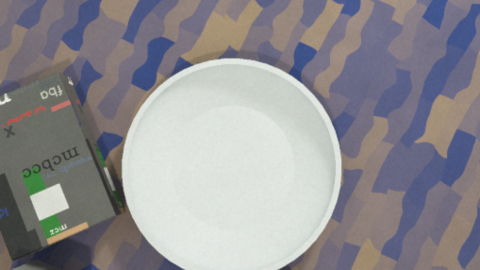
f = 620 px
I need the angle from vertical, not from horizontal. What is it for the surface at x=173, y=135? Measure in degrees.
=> 68
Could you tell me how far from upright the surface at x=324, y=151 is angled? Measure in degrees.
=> 51
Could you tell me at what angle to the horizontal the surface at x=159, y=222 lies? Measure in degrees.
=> 33
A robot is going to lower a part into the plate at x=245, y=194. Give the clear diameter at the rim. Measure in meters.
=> 0.169
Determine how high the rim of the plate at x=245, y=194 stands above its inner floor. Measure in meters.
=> 0.022
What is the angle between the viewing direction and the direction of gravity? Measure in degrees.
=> 3
